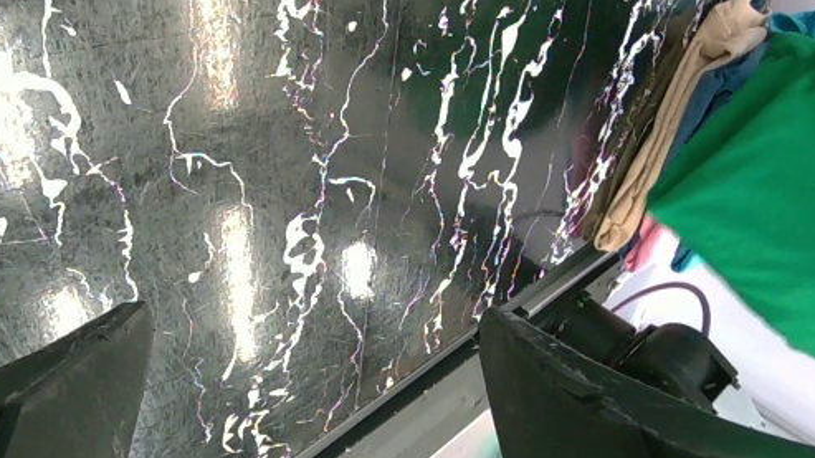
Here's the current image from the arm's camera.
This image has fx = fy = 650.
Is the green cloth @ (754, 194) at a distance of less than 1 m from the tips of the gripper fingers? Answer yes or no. Yes.
